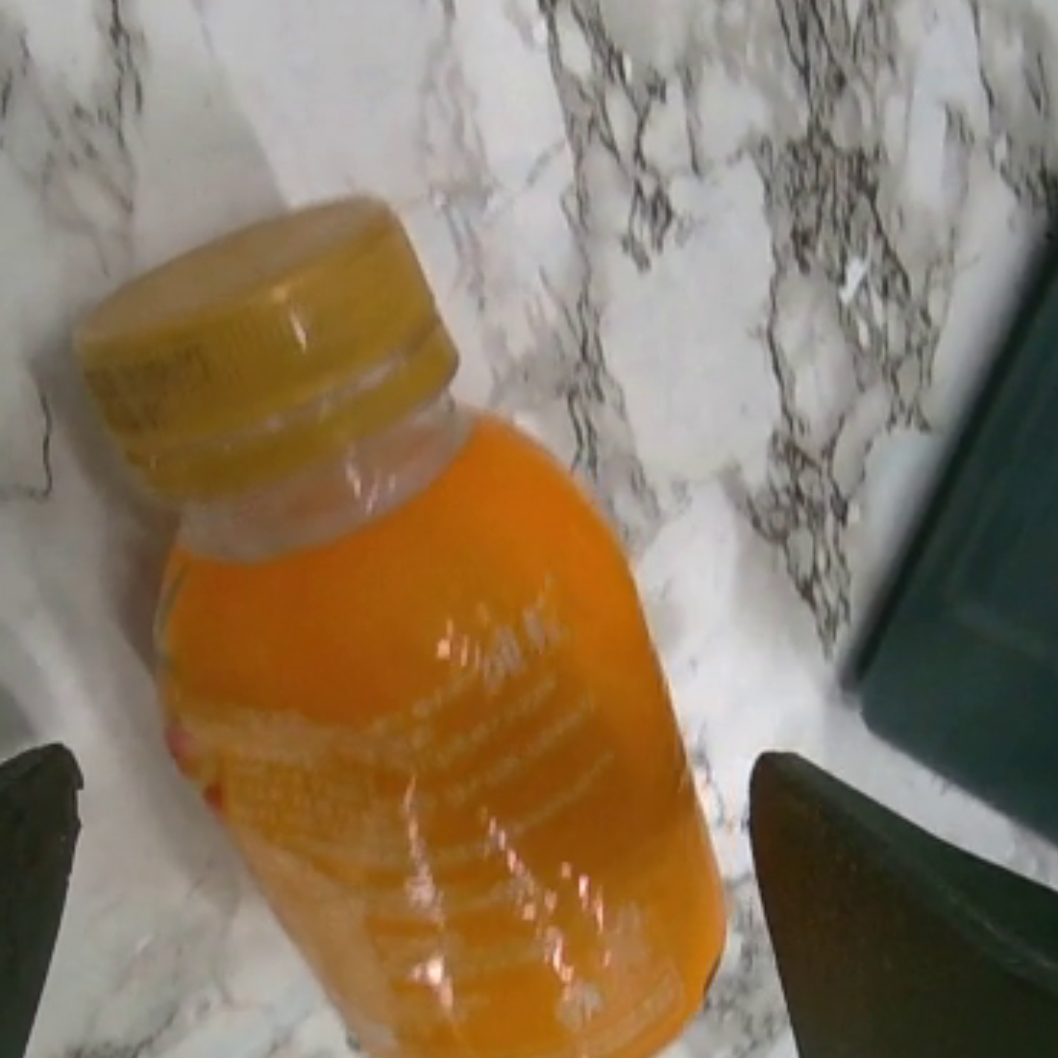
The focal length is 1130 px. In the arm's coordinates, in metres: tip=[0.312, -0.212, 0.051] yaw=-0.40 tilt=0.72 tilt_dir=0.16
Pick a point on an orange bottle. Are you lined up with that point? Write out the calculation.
Orange bottle: pixel (439, 823)
Going straight down, the gripper lands at: (411, 776)
Offset right in the picture ≈ -0.008 m (measured parallel to the ground, though from here the point appears right of the landing spot)
Offset up in the picture ≈ 0.007 m (measured parallel to the ground, though from here the point appears below the landing spot)
Picture right, in the arm's axes = (cos(yaw), sin(yaw)) = (cos(-0.40), sin(-0.40)) = (0.921, -0.389)
Picture up, in the arm's axes = (-sin(yaw), cos(yaw)) = (0.389, 0.921)
Move = offset right × picture right + offset up × picture up = -0.008 × (0.921, -0.389) + 0.007 × (0.389, 0.921) = (-0.005, 0.010) m
New position = tip + move = (0.312, -0.212) + (-0.005, 0.010) = (0.307, -0.202) m
Length of the move = √((-0.005)² + 0.010²) = 0.011 m
Lined up (within 0.02 m)? 0.011 < 0.02, so yes
